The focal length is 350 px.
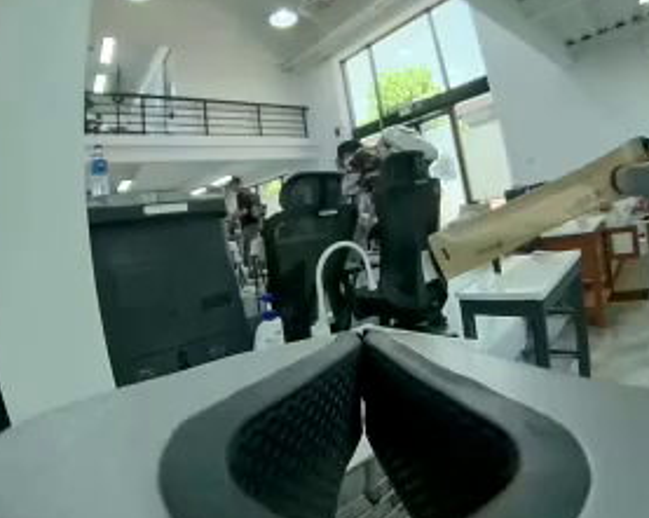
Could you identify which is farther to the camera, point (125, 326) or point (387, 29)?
point (387, 29)

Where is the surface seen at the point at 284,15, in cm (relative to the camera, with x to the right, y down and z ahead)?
(-77.6, -425.5, 525.4)

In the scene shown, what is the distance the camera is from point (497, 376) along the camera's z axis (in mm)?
83

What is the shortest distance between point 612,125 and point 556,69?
43.34 inches

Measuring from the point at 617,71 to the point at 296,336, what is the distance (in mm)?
5006

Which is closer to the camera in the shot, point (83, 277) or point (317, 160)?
point (83, 277)

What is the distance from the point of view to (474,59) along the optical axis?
464.4 centimetres

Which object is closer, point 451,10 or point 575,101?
point 575,101

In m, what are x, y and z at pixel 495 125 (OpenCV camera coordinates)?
(2.616, -1.927, 4.735)

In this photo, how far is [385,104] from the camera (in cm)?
597.5

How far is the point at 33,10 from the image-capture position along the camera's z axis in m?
0.488

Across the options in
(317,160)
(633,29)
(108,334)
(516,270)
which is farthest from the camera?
(317,160)

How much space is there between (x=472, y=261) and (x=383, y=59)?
665.3cm

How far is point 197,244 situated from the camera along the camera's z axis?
109.8cm

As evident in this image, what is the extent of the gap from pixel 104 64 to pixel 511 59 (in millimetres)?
6609

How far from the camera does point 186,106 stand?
5.805m

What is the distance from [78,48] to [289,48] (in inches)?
279.94

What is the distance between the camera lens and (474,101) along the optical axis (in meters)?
4.857

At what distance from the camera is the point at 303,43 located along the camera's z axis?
6.201 meters

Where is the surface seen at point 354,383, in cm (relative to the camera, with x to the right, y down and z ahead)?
(0.9, 3.7, 10.8)

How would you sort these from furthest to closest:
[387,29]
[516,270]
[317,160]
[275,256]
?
[317,160], [387,29], [516,270], [275,256]

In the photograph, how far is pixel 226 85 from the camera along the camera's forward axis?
6.076 meters

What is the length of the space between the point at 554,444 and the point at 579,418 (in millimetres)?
11
